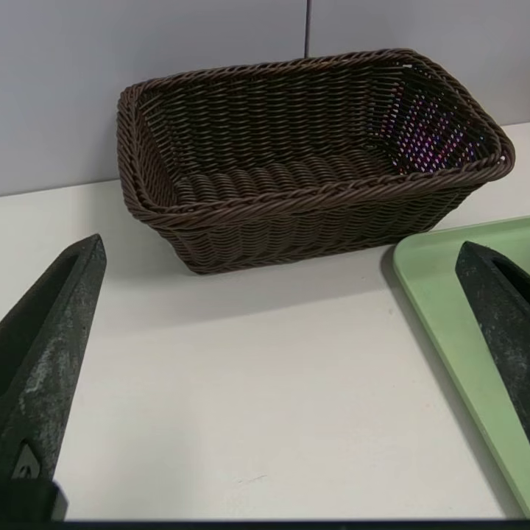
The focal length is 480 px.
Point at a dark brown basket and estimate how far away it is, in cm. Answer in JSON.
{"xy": [297, 159], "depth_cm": 50.9}
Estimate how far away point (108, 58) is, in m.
0.427
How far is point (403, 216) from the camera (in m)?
0.385
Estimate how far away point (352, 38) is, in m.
0.453
